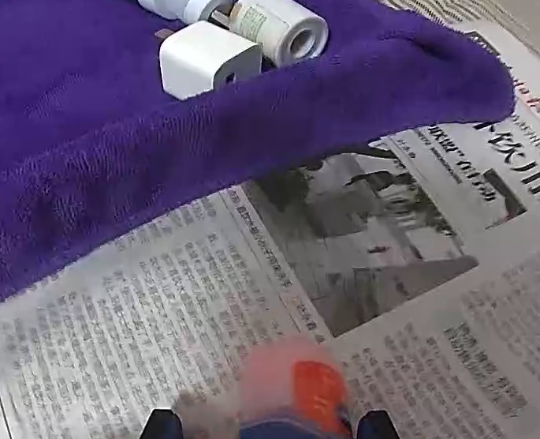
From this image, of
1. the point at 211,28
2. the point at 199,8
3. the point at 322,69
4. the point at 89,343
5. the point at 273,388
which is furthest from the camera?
the point at 199,8

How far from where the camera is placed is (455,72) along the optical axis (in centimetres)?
17.6

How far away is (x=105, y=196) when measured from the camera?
0.137 meters

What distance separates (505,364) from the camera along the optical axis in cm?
13.1

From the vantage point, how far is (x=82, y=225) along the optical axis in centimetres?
13.8

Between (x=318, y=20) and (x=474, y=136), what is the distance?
0.080 meters

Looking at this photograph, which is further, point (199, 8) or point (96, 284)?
point (199, 8)

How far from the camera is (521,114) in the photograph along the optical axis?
20.0 cm

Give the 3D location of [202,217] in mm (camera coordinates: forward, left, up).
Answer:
(160, 22, 1)

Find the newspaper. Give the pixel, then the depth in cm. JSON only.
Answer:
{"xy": [197, 304], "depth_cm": 14.1}

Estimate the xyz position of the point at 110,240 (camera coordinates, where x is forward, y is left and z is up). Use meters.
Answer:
(0.150, 0.051, -0.006)

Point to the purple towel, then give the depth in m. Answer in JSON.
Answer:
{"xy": [24, 145], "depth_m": 0.171}

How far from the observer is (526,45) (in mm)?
253

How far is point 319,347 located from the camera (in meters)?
0.130

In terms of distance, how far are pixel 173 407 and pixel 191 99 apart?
0.087m

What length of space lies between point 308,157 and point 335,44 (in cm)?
5.8

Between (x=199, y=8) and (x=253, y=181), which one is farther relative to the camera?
(x=199, y=8)

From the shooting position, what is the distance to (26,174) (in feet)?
0.392

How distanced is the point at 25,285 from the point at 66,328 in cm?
2.2

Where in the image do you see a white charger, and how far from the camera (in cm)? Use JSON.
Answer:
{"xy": [208, 70], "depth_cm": 16.2}
